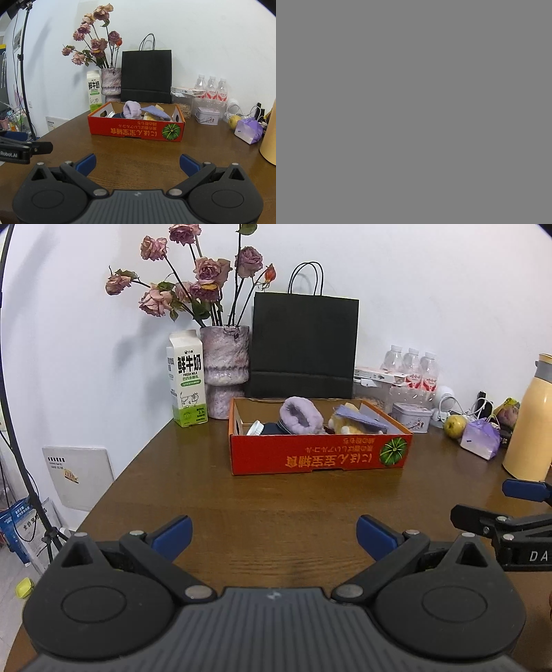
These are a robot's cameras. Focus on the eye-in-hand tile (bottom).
Q: Report the depth difference of the fluffy purple slipper seen at (300, 418) with respect to the red cardboard box seen at (321, 457).
A: 76mm
Q: camera to the milk carton seen at (186, 379) distance pls
A: 559mm
Q: The black paper bag seen at (303, 345) vs the purple cloth seen at (363, 418): is the first one farther from the camera? Yes or no?
A: Yes
Q: Guess how far point (383, 313) is from the lens.
A: 618mm
Q: Please give distance of point (65, 491) from the purple cloth seen at (363, 418).
A: 1264mm
Q: How far is the red cardboard box seen at (321, 457) from the milk carton seen at (186, 379)?
A: 362mm
